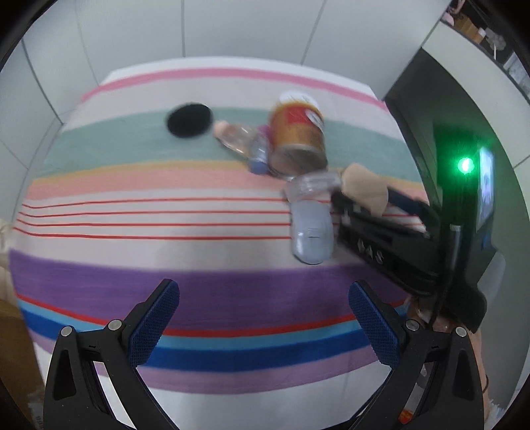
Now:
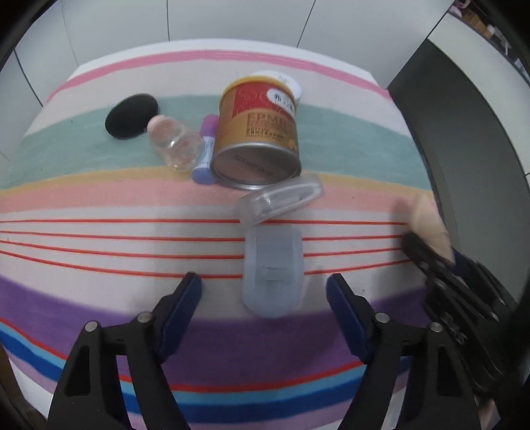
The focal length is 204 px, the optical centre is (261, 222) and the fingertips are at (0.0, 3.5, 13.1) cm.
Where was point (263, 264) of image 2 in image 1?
[306, 226]
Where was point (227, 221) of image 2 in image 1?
[277, 200]
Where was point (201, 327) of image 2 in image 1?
[265, 276]
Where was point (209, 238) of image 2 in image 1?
[266, 211]
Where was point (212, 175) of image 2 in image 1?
[267, 167]
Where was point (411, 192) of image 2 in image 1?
[405, 184]
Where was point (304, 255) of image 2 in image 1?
[331, 222]
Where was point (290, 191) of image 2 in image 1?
[321, 178]
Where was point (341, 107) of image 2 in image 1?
[349, 119]
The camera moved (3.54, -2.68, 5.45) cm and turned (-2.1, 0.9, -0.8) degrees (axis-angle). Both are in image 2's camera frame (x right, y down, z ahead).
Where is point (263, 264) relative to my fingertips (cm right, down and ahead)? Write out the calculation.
Same point in image 1: (306, 226)
Lens distortion: small
With the camera's turn undone = (306, 226) rotated by (2.1, -0.9, 0.8) degrees = (303, 219)
Disparity in y = 219 − 264 = -45 px
Pixels from centre = 219 − 222 = -3 px
Depth = (focal length × move down − pixels from centre × move ahead) ÷ disparity = (204 × (-2.68) − (-3) × 5.45) ÷ (-45) = (-546.72 − (-16.35)) ÷ (-45) = -530.37 ÷ (-45) = 11.8 cm
Right of the camera = (x − centre x) × depth ÷ focal length = (263 − 261) × 11.8 ÷ 204 = 0.1 cm
Down from the camera = (y − centre y) × depth ÷ focal length = (264 − 222) × 11.8 ÷ 204 = 2.4 cm
Offset = (right, down, depth) − fingertips = (0.1, 2.4, 11.8) − (0.0, 3.5, 13.1) = (0.1, -1.1, -1.3) cm
Between the fingers? maybe
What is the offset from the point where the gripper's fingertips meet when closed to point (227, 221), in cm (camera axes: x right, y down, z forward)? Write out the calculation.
Same point in image 1: (277, 200)
Lens distortion: small
With the camera's turn undone = (277, 200) rotated by (2.1, -0.9, 0.8) degrees = (274, 193)
Disparity in x = 274 − 227 = 47 px
Pixels from centre = 274 − 261 = 13 px
Depth = (focal length × move right − pixels from centre × move ahead) ÷ disparity = (204 × 3.54 − 13 × 5.45) ÷ 47 = (722.16 − 70.85) ÷ 47 = 651.31 ÷ 47 = 13.9 cm
Right of the camera = (x − centre x) × depth ÷ focal length = (227 − 261) × 13.9 ÷ 204 = -2.3 cm
Down from the camera = (y − centre y) × depth ÷ focal length = (221 − 222) × 13.9 ÷ 204 = -0.1 cm
Offset = (right, down, depth) − fingertips = (-2.3, -0.1, 13.9) − (0.0, 3.5, 13.1) = (-2.3, -3.6, 0.8) cm
Between the fingers? no
